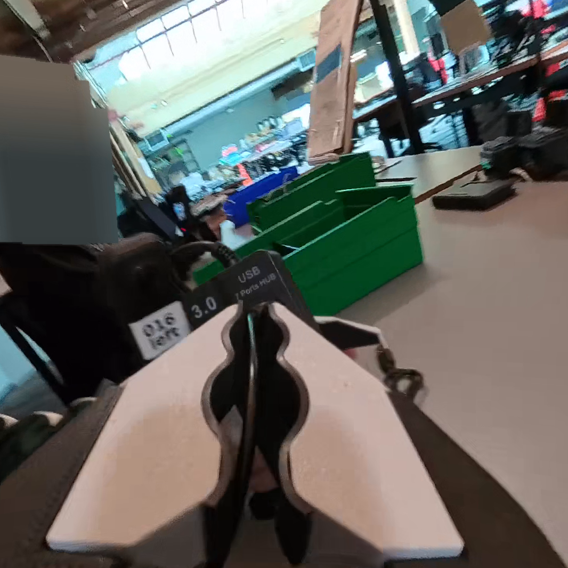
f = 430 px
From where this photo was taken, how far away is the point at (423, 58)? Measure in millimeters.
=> around 5181 mm
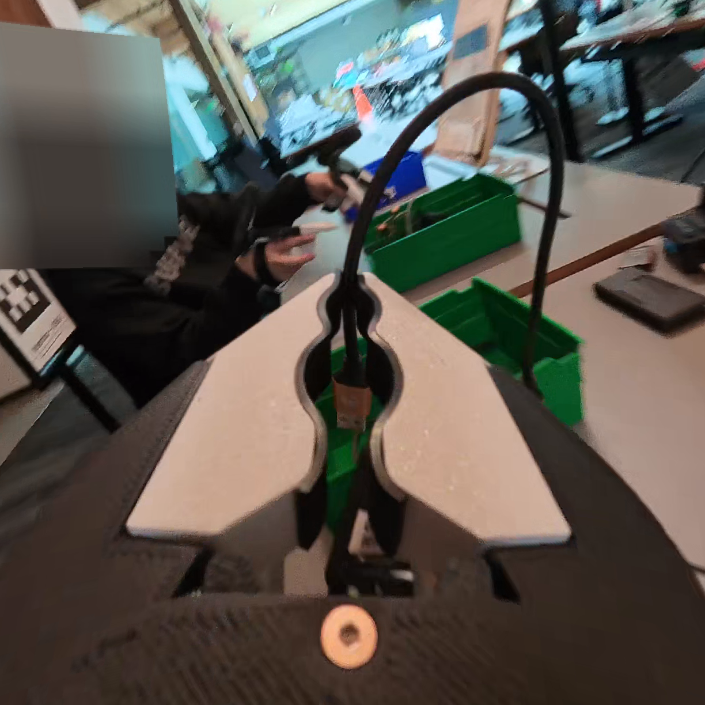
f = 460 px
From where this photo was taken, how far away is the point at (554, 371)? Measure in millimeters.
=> around 433 mm
